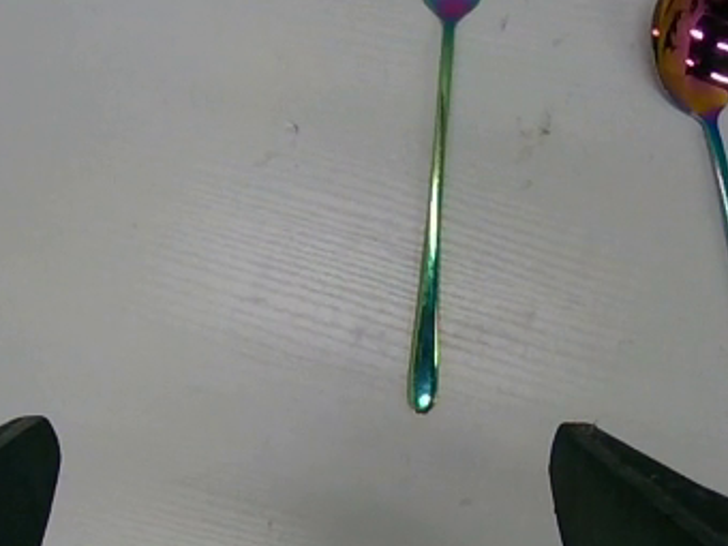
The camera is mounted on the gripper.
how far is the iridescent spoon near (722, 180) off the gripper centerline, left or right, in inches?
5.9 right
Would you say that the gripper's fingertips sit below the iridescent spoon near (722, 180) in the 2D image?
yes
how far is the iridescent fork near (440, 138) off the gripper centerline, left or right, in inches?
1.8 right
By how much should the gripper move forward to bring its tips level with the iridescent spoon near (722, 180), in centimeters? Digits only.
16.4
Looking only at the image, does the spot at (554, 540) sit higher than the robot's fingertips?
no
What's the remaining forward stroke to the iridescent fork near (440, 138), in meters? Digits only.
0.182
